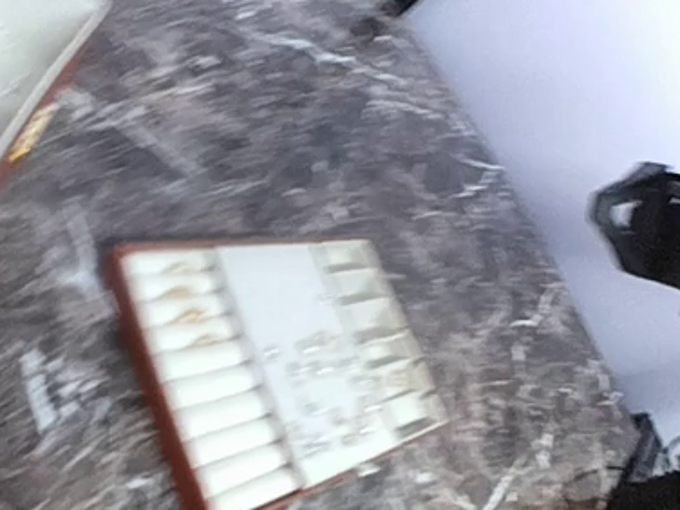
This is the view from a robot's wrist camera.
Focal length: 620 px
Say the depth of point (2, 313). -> Roughly 26.9 centimetres.
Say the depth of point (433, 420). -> Roughly 42.4 centimetres.
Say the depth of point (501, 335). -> Roughly 59.7 centimetres.
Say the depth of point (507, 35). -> Roughly 86.0 centimetres.
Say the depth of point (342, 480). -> Roughly 36.7 centimetres.
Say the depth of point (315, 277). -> Roughly 40.7 centimetres.
